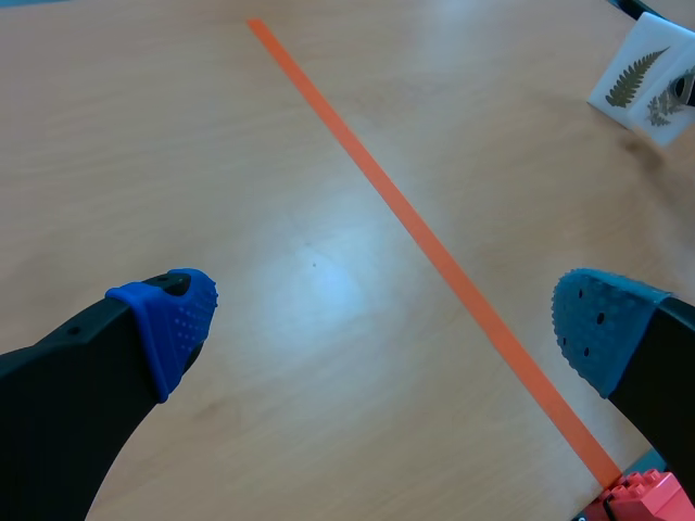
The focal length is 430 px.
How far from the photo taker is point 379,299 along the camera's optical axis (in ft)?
1.089

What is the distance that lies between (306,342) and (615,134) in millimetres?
441

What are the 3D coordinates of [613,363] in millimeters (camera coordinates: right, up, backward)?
(57, -21, -92)

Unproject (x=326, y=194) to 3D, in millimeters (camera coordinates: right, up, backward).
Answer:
(-22, 65, -379)

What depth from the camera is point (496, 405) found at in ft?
0.987

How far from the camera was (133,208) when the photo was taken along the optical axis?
342 millimetres

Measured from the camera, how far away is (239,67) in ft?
1.484

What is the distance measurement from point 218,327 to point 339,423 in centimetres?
10.7

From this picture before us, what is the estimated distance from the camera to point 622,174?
45.7cm

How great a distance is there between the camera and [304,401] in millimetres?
284

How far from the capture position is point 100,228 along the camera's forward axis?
1.080 feet

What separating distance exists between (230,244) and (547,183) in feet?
1.035

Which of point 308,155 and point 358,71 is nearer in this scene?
point 308,155

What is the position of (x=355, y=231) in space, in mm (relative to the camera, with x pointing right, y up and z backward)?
(4, 31, -362)

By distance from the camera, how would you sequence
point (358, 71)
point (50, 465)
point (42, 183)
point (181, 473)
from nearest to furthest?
1. point (50, 465)
2. point (181, 473)
3. point (42, 183)
4. point (358, 71)

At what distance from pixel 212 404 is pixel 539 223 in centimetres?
32.2

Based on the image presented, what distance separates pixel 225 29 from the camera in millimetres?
484

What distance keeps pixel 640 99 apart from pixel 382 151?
31.0cm

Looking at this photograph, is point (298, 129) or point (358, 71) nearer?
point (298, 129)

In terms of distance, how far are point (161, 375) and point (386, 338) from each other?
0.777 ft

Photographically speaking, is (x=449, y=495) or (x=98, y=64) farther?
(x=98, y=64)

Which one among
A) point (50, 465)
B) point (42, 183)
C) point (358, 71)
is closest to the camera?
point (50, 465)

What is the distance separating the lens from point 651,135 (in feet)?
1.560
